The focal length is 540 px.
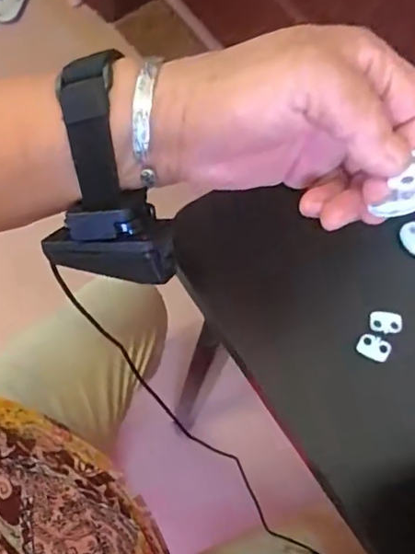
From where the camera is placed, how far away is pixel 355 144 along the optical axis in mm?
245

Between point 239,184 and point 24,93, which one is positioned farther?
point 239,184

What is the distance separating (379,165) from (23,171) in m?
0.162

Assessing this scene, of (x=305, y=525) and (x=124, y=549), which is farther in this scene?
(x=305, y=525)

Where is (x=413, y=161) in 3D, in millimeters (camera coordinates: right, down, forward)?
(82, -44, 253)

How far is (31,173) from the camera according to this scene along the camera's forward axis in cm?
27.4

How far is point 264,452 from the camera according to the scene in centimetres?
97.1

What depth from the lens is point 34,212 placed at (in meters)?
0.289

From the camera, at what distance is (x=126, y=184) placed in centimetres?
28.3

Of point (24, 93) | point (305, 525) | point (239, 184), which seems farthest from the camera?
point (305, 525)

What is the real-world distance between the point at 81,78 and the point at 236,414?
832 millimetres

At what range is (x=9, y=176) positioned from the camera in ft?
0.900

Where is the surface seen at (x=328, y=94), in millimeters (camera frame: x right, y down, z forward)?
(44, -67, 239)

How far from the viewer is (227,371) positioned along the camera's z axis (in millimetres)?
1037

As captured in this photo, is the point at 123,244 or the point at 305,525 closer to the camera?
the point at 123,244

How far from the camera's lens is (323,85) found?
0.777 ft

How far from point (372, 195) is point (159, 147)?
3.81 inches

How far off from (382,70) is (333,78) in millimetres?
30

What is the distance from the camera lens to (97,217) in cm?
27.5

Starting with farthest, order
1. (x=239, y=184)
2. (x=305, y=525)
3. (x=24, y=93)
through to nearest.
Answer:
(x=305, y=525) → (x=239, y=184) → (x=24, y=93)

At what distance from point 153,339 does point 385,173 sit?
439 mm

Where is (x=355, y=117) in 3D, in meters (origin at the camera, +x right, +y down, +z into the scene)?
(0.056, -0.059, 0.242)

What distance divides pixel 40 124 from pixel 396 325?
23.3cm
